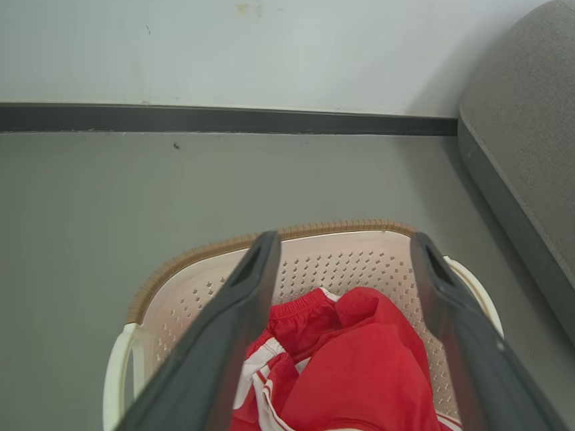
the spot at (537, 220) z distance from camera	402 mm
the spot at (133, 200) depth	487 mm
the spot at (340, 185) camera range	551 mm
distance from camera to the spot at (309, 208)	514 mm
